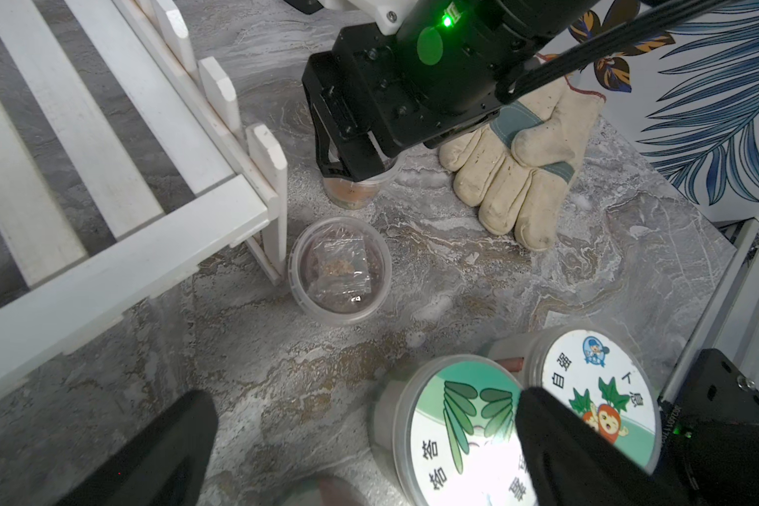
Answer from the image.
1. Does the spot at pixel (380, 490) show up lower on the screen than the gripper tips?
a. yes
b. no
a
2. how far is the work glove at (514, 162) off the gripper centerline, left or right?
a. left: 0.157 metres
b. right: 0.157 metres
b
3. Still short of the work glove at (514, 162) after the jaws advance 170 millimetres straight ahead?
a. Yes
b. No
a
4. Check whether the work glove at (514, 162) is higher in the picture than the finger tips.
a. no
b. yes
b
